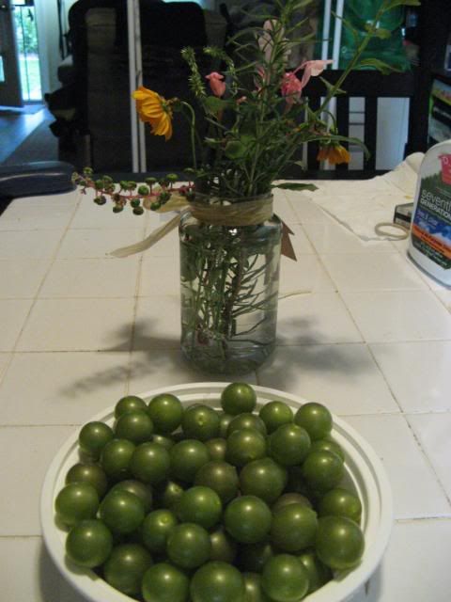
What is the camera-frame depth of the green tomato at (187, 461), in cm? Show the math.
Edge pixels: (188, 439), (188, 483)
Physical size parallel to the image plane ≈ 3.3 cm
Size in pixels = 483 − 439 = 44 px
Focal length ≈ 650 px
Depth = focal length × physical size ÷ size in pixels = 650 × 3.3 ÷ 44 = 48.8 cm
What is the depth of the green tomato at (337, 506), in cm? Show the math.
Edge pixels: (318, 504), (361, 513)
Physical size parallel to the image plane ≈ 3.2 cm
Size in pixels = √((361 − 318)² + (513 − 504)²) = 44 px
Depth = focal length × physical size ÷ size in pixels = 650 × 3.2 ÷ 44 = 47.3 cm
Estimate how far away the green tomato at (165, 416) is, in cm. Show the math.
Edge pixels: (165, 393), (165, 434)
Physical size parallel to the image plane ≈ 3.5 cm
Size in pixels = 434 − 393 = 41 px
Depth = focal length × physical size ÷ size in pixels = 650 × 3.5 ÷ 41 = 55.5 cm
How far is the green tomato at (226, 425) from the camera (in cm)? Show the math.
Edge pixels: (227, 414), (221, 436)
Physical size parallel to the image plane ≈ 2.0 cm
Size in pixels = √((227 − 221)² + (436 − 414)²) = 23 px
Depth = focal length × physical size ÷ size in pixels = 650 × 2.0 ÷ 23 = 56.5 cm
